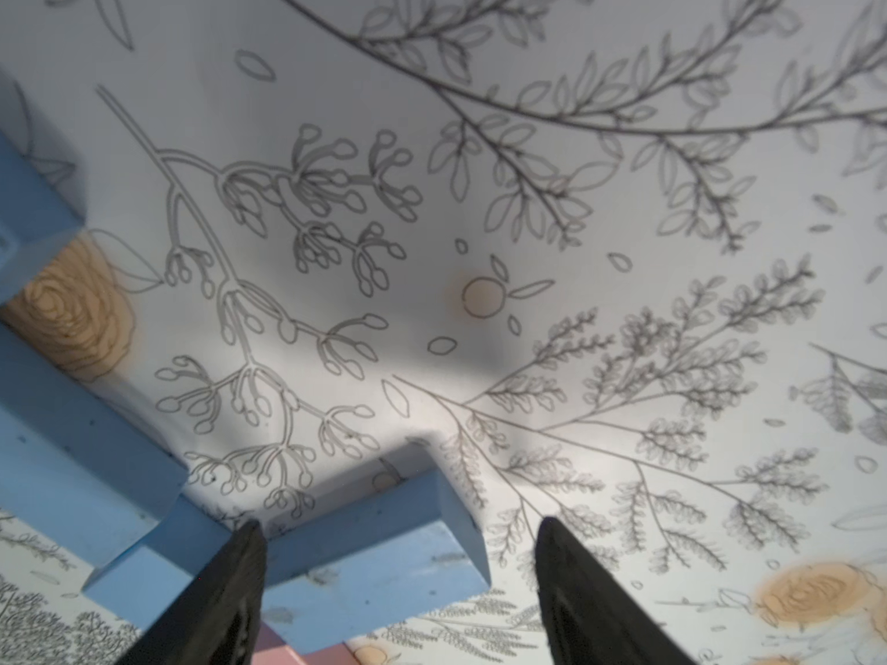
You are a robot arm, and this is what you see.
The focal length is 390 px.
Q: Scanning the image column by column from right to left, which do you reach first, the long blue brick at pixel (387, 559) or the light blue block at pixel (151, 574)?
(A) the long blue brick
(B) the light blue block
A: (A)
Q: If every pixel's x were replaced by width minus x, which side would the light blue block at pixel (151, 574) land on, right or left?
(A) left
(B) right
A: (B)
